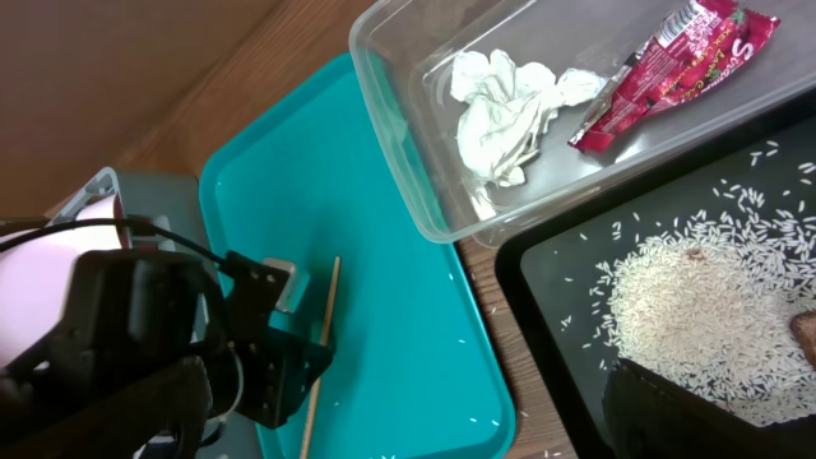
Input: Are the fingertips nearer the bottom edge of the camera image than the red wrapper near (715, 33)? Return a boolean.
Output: true
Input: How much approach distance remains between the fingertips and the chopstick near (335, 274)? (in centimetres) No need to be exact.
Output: 30 cm
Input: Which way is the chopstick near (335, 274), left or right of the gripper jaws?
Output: left
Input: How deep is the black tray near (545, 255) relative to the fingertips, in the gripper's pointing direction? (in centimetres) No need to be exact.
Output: 22 cm
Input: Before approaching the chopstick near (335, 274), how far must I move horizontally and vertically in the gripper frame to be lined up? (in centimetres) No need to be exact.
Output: left: 7 cm / down: 16 cm
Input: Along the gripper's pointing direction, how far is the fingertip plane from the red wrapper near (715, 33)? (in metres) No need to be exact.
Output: 0.23 m
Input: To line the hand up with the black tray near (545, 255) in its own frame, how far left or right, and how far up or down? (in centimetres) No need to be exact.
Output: right: 11 cm / down: 9 cm
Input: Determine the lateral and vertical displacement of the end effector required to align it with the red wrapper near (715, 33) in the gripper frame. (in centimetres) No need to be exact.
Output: right: 20 cm / up: 8 cm
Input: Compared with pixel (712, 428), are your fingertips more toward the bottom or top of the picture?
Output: top
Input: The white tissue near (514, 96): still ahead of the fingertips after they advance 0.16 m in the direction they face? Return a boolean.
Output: true
